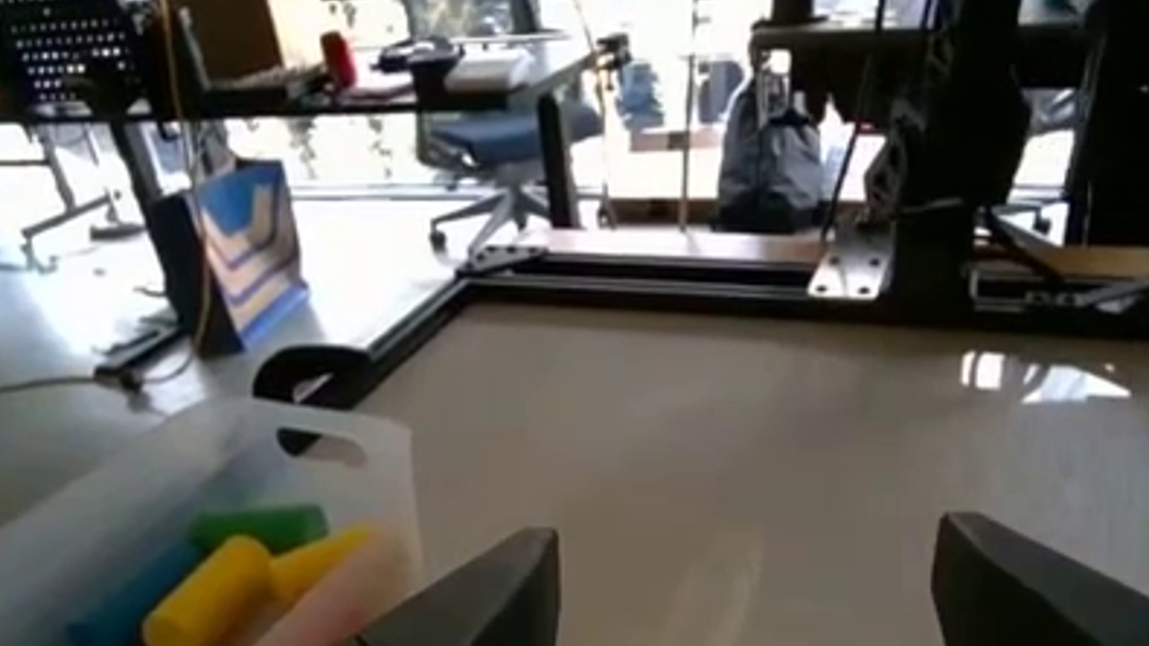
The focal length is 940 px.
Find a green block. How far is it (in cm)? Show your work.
Position in the image: (289, 525)
Edges: (190, 535), (326, 526)
Span in pixels = √((326 − 190)² + (535 − 526)²) = 136 px
Real span ≈ 6.6 cm
Distance = focal length × real span / span in pixels = 940 × 6.6 / 136 = 45.6 cm
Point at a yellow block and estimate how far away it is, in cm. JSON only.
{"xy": [219, 595], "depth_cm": 41.7}
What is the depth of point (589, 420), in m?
0.591
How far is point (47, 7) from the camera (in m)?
2.185
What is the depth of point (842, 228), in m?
0.784
